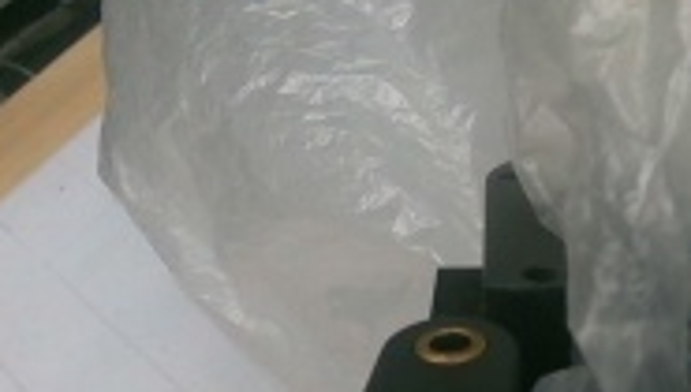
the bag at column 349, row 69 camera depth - 18cm.
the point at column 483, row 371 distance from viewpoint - 8cm.
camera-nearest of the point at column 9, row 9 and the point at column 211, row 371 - The point at column 211, row 371.
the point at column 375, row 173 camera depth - 17cm.
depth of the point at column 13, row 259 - 30cm.
